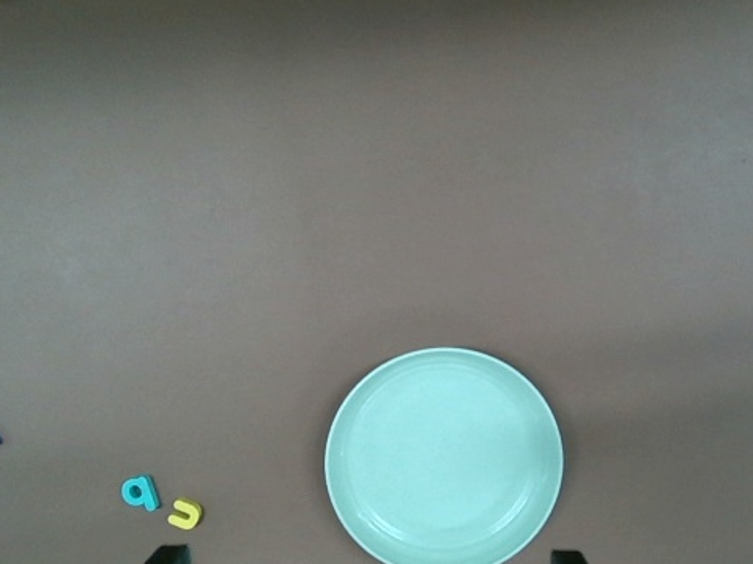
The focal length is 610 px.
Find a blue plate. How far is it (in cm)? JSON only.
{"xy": [446, 448], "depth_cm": 52.9}
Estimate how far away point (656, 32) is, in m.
0.50
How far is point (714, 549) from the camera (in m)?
0.54
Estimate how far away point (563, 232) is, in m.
0.51
